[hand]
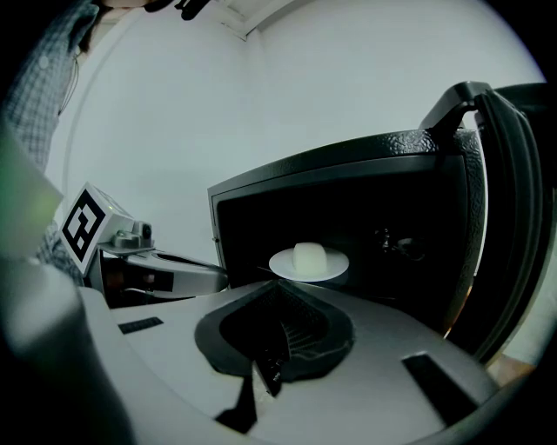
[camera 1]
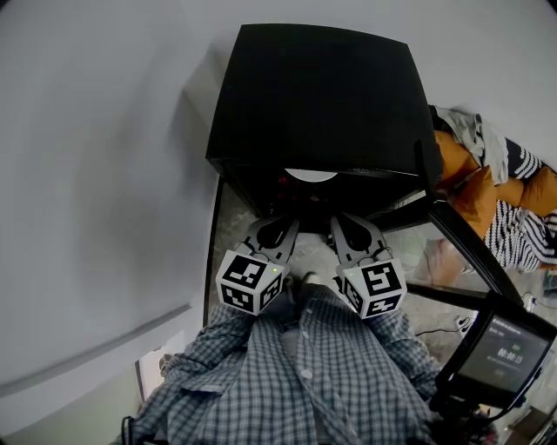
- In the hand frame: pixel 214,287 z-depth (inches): 5
